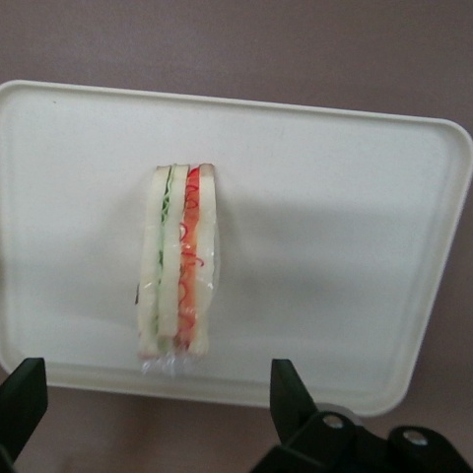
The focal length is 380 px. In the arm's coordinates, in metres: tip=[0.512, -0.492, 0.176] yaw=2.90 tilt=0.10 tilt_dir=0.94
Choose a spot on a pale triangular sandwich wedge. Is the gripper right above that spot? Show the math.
Pale triangular sandwich wedge: at (175, 262)
Where the gripper would land: (175, 287)
Gap right in the picture ≈ -0.001 m
Gap up in the picture ≈ 0.013 m
Picture right, in the arm's axes = (cos(yaw), sin(yaw)) = (cos(2.90), sin(2.90)) = (-0.971, 0.239)
Picture up, in the arm's axes = (-sin(yaw), cos(yaw)) = (-0.239, -0.971)
Move = gap right × picture right + gap up × picture up = -0.001 × (-0.971, 0.239) + 0.013 × (-0.239, -0.971) = (-0.002, -0.013) m
Target = tip + move = (0.512, -0.492) + (-0.002, -0.013) = (0.510, -0.505) m
Distance to move = √((-0.002)² + (-0.013)²) = 0.013 m
Lined up (within 0.02 m)? 0.013 < 0.02, so yes
